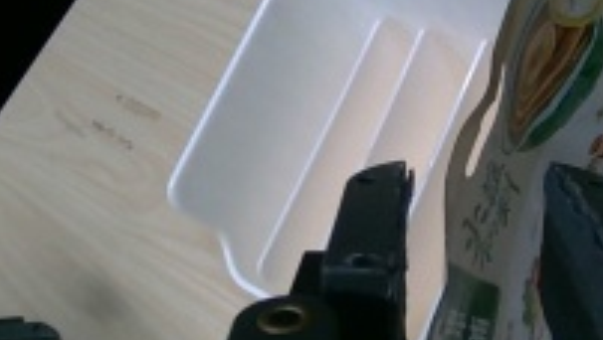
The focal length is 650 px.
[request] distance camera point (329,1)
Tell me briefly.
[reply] Point (329,1) sits 291 millimeters from the camera.
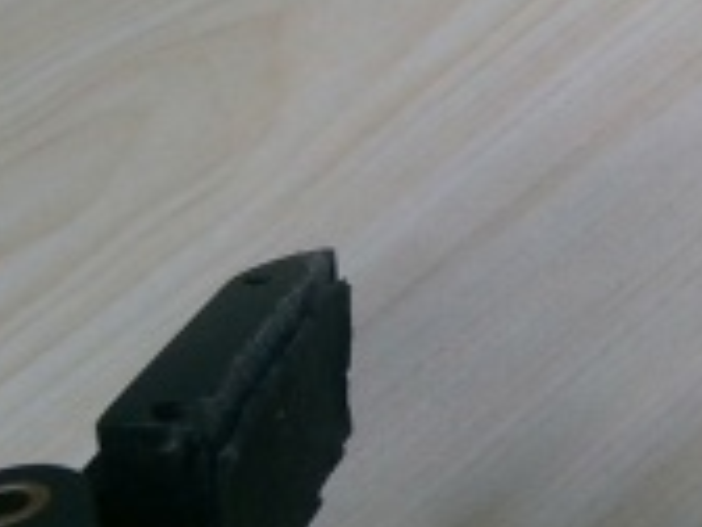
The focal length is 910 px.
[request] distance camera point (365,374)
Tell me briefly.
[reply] Point (365,374) sits 139 millimeters from the camera.
